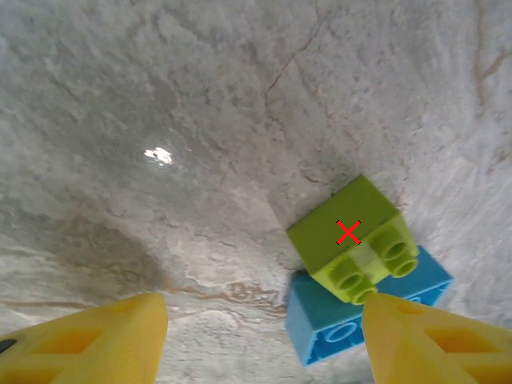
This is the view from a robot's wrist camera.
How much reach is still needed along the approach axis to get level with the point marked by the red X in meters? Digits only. 0.012
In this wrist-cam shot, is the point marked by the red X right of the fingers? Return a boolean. true
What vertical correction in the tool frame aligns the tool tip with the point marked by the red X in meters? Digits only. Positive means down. -0.020
